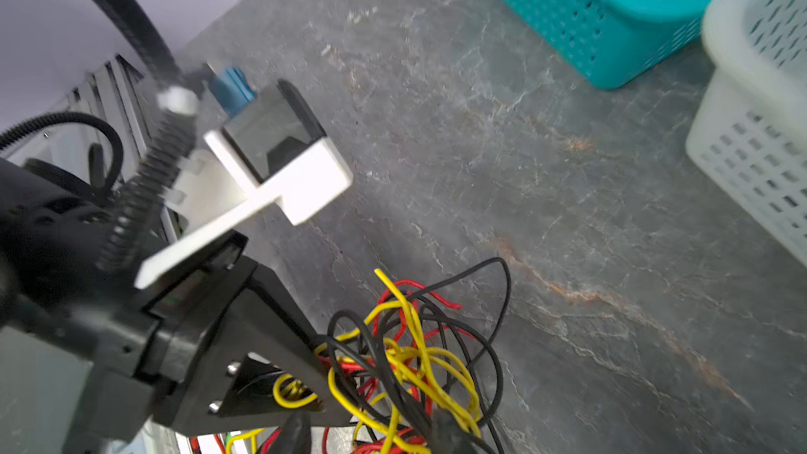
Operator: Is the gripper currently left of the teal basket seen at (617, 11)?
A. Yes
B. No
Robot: A
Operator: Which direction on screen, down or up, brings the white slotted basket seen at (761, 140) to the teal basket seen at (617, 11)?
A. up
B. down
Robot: A
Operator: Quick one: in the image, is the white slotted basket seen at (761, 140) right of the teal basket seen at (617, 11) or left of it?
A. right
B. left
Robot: A
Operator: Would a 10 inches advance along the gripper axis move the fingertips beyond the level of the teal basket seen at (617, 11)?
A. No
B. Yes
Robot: B
